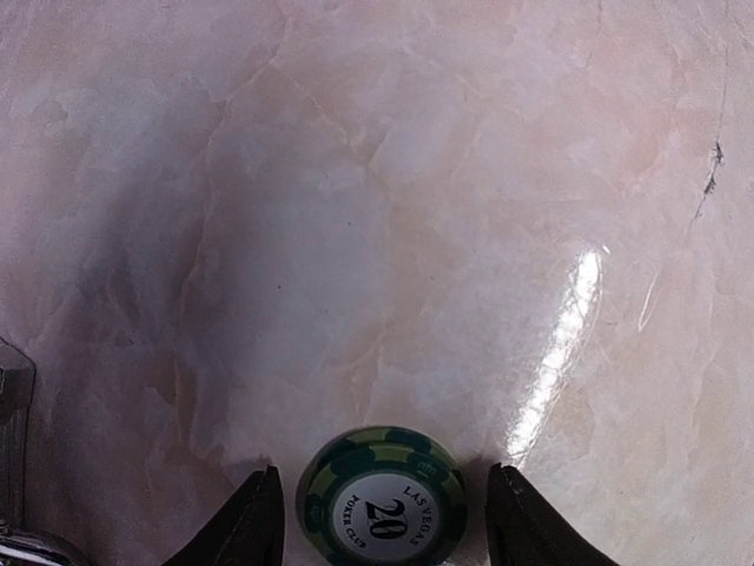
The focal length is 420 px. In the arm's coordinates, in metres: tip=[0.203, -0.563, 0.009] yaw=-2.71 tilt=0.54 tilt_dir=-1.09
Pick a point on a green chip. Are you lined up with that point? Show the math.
Green chip: at (385, 501)
Where the gripper would land: (383, 489)
Offset right in the image ~ 0.001 m
Offset up in the image ~ 0.000 m
Image right, in the arm's axes = (cos(yaw), sin(yaw)) = (cos(-2.71), sin(-2.71)) = (-0.908, -0.418)
Image up, in the arm's axes = (-sin(yaw), cos(yaw)) = (0.418, -0.908)
Move = offset right * image right + offset up * image up = 0.001 * (-0.908, -0.418) + 0.000 * (0.418, -0.908) = (-0.001, 0.000) m
New position = tip + move = (0.203, -0.563) + (-0.001, 0.000) = (0.202, -0.563) m
Distance to move = sqrt((-0.001)**2 + 0.000**2) = 0.001 m
Lined up (within 0.02 m)? 0.001 < 0.02, so yes
